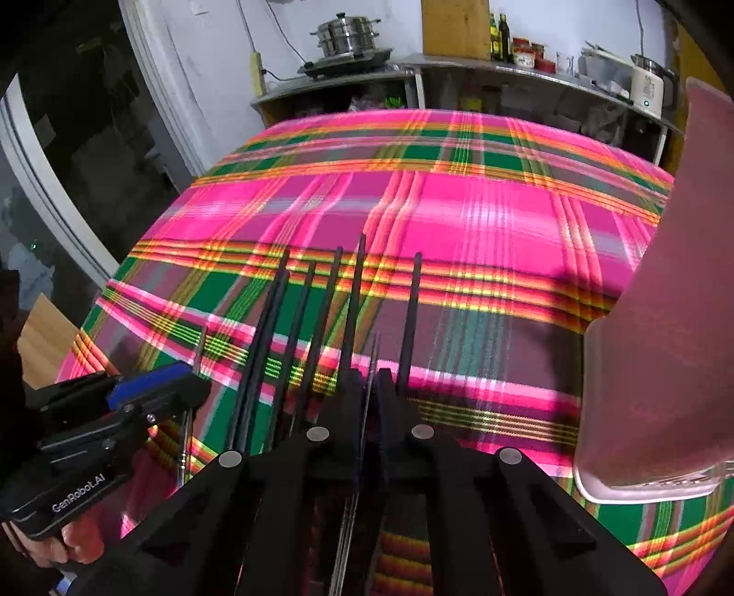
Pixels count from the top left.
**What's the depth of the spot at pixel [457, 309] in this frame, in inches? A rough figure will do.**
around 6 in

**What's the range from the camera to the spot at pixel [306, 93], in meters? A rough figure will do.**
around 1.04 m

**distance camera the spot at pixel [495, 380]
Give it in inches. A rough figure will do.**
around 5 in

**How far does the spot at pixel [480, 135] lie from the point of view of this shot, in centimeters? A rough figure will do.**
around 27 cm

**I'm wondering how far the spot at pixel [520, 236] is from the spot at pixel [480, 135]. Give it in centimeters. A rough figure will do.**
around 20 cm

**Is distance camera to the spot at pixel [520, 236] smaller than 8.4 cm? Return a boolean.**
false

